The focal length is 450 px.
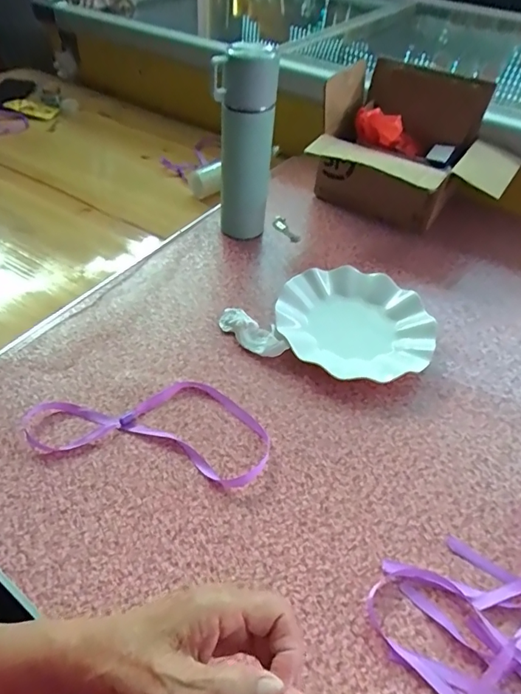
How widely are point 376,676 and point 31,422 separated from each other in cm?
36.5

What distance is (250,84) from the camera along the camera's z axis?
511mm

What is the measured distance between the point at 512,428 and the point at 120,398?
1.335ft

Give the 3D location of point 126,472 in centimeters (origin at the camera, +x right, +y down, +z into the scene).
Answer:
(-12.4, 11.5, 41.4)

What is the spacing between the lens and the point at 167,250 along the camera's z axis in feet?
2.074

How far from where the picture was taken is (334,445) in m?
0.451

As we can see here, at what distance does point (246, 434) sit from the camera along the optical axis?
1.475 feet

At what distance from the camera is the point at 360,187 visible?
0.715m

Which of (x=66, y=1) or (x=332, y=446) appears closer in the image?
(x=332, y=446)

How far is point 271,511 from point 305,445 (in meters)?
0.077

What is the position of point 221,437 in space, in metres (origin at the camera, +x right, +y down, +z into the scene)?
(-0.039, 0.089, 0.446)

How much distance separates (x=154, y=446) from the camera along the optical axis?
0.434 meters

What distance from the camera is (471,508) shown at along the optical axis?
16.52 inches

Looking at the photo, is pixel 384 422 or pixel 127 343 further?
pixel 127 343

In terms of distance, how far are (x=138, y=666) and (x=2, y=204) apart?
746 millimetres

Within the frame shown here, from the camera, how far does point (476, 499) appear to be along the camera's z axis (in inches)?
16.74

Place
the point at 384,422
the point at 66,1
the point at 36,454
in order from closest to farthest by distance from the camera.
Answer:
the point at 36,454
the point at 384,422
the point at 66,1

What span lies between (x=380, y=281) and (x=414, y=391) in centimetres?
15.8

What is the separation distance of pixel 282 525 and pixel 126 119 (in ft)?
3.312

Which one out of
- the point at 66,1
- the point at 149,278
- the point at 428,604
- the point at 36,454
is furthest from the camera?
the point at 66,1

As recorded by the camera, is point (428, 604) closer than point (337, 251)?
Yes

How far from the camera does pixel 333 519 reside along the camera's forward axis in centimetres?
40.2

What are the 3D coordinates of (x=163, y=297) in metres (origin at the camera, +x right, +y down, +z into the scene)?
(-0.125, -0.064, 0.575)
